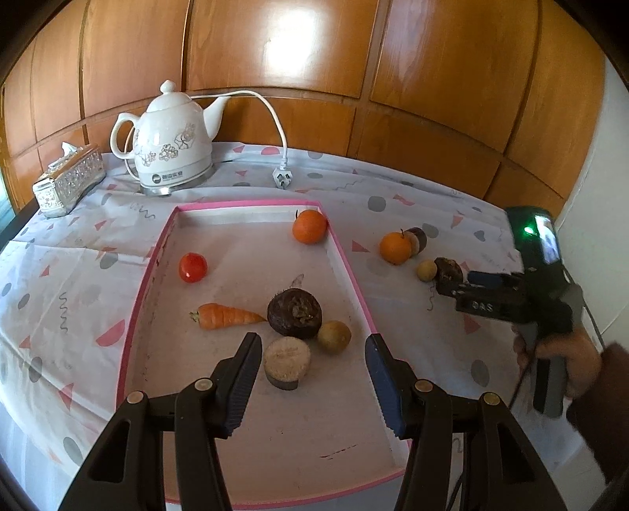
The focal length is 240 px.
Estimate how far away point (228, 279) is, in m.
0.23
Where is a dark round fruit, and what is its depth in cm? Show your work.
Position in the image: (293, 313)
Endpoints: (267, 307), (321, 318)
Size in pixels = √((321 - 267)² + (318 - 307)²) = 55 px
Physical size ≈ 4.3 cm
Depth = focal length × physical size / size in pixels = 240 × 4.3 / 55 = 18.8 cm
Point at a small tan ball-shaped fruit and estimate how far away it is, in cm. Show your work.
Position in the image: (335, 334)
Endpoints: (324, 350), (342, 322)
Size in pixels = √((342 - 324)² + (350 - 322)²) = 33 px
Physical size ≈ 2.5 cm
Depth = focal length × physical size / size in pixels = 240 × 2.5 / 33 = 18.2 cm
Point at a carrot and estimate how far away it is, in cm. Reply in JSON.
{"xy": [210, 316], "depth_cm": 17.5}
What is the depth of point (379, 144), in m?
0.45
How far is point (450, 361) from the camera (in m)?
0.20
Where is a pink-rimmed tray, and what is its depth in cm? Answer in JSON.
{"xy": [319, 440], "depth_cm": 13.7}
